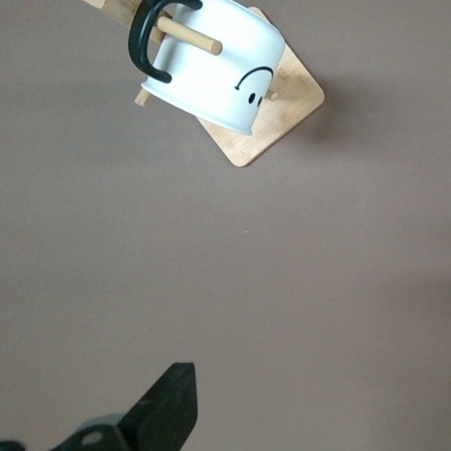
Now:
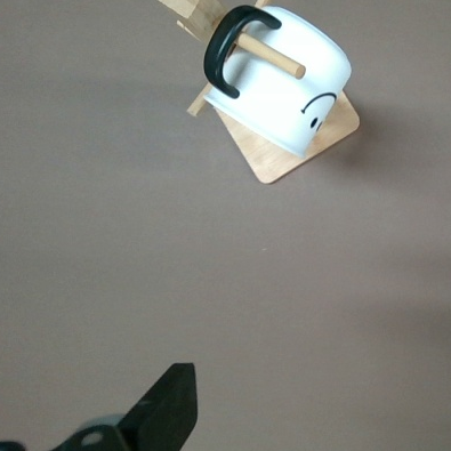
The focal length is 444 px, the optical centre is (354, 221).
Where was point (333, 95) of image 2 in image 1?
[268, 68]
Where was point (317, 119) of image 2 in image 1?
[255, 94]
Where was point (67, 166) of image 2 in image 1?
[50, 171]
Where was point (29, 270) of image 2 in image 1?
[28, 275]
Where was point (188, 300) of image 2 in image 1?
[181, 288]
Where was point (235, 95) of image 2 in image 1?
[167, 80]
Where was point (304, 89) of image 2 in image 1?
[235, 66]
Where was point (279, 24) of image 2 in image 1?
[200, 4]
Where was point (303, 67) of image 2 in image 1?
[218, 43]
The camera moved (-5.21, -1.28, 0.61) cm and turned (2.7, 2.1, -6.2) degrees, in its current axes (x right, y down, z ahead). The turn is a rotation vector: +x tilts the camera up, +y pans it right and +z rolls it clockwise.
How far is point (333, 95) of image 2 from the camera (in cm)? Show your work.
Match in image 1: (268, 68)
Lens distortion: small
Corrected for the turn = (268, 68) rotated by (-2.7, -2.1, 6.2) degrees = (268, 81)
Shift in x = 268 - 333 = -65 px
Pixels from centre = 268 - 354 = -86 px
Depth = (focal length · move right - pixels from centre · move ahead) / shift = (444 · (-5.21) - (-86) · 0.61) / (-65) = (-2313.24 - (-52.46)) / (-65) = -2260.78 / (-65) = 34.8 cm
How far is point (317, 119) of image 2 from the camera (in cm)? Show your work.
Match in image 1: (255, 94)
Lens distortion: small
Corrected for the turn = (255, 94) rotated by (-2.7, -2.1, 6.2) degrees = (252, 105)
Shift in x = 252 - 317 = -65 px
Pixels from centre = 252 - 354 = -102 px
Depth = (focal length · move right - pixels from centre · move ahead) / shift = (444 · (-5.21) - (-102) · 0.61) / (-65) = (-2313.24 - (-62.22)) / (-65) = -2251.02 / (-65) = 34.6 cm
